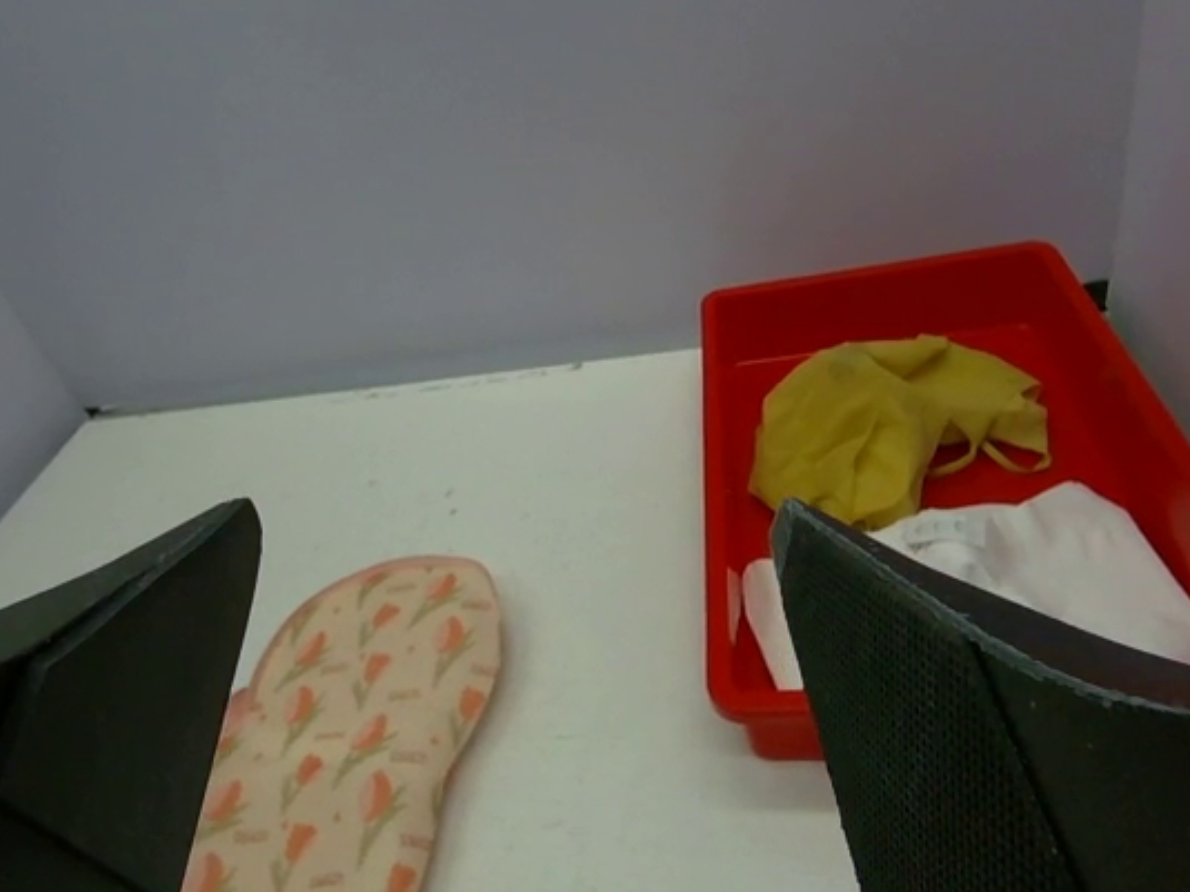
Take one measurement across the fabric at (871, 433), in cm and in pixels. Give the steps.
Real span ≈ 21.0 cm
Endpoints: (757, 445), (1045, 417)
Span in pixels = √((1045 - 757)² + (445 - 417)²) = 289 px
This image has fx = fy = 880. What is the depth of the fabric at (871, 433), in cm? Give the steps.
Depth = focal length × real span / span in pixels = 880 × 21.0 / 289 = 63.9 cm
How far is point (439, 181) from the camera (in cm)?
86.1
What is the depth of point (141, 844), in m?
0.102
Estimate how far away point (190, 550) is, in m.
0.116
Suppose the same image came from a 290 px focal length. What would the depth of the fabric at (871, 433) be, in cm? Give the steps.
Depth = focal length × real span / span in pixels = 290 × 21.0 / 289 = 21.1 cm
